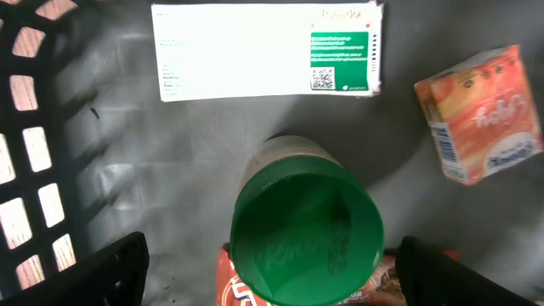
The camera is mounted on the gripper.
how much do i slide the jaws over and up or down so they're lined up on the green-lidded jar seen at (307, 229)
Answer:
Right 0.013 m and up 0.004 m
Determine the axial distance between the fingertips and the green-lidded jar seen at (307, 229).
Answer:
0.007 m
